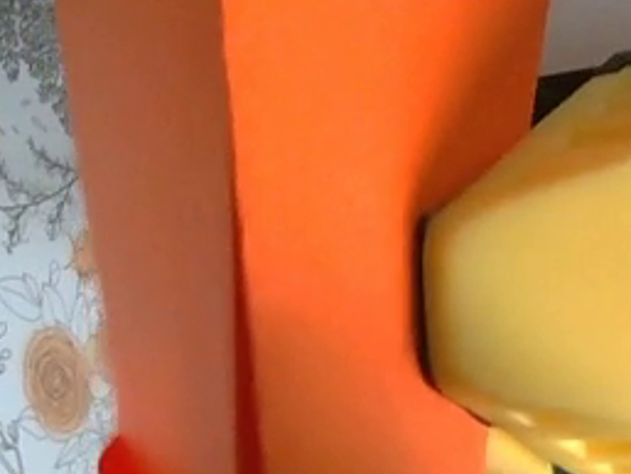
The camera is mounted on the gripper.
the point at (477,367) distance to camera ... 78 mm
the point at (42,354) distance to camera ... 338 mm
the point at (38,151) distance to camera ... 363 mm
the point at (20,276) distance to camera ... 338 mm
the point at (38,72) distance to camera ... 373 mm
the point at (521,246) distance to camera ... 80 mm
